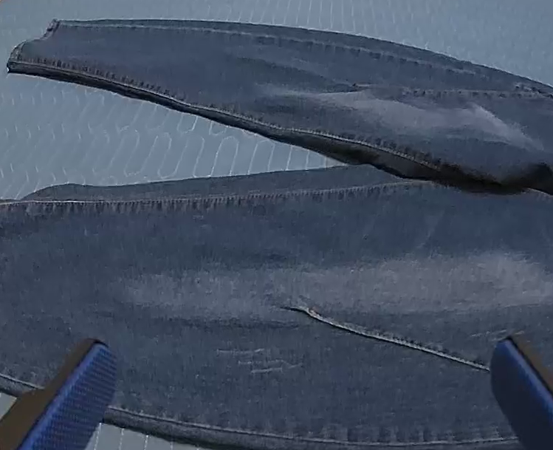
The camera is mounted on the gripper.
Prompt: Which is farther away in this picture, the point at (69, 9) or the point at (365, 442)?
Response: The point at (69, 9)

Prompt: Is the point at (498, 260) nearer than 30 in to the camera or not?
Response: Yep

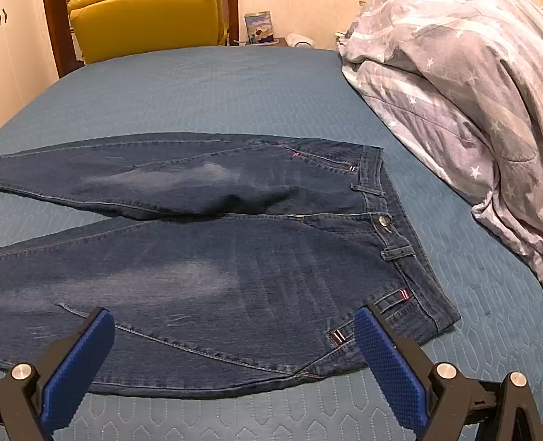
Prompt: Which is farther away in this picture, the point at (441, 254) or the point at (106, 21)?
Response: The point at (106, 21)

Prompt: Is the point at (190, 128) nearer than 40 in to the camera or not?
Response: Yep

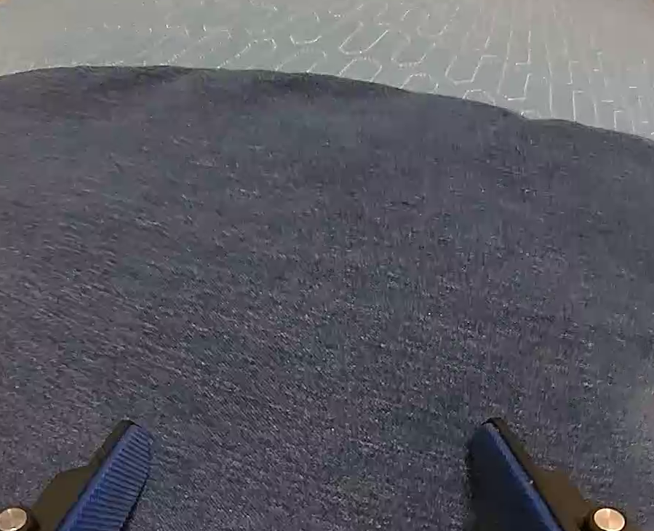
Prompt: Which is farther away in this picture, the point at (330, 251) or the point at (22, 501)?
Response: The point at (330, 251)

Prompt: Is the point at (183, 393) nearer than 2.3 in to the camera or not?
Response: Nope

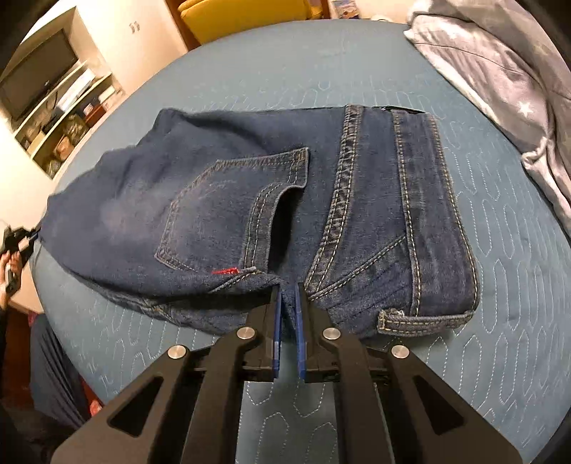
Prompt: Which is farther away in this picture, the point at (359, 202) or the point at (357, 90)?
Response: The point at (357, 90)

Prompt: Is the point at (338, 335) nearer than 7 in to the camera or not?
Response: Yep

